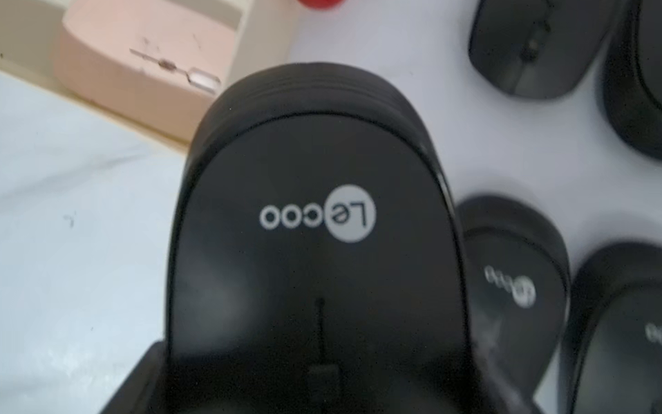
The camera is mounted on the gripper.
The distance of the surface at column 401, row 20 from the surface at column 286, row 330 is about 190 millimeters.
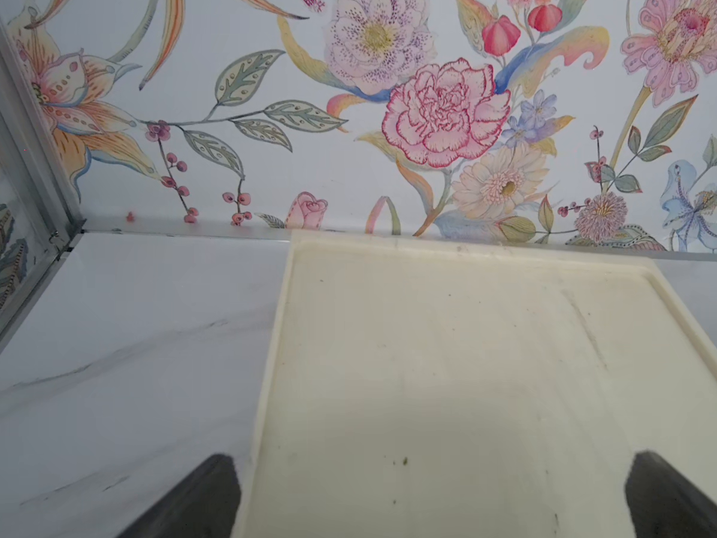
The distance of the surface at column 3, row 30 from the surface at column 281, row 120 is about 242 millimeters.
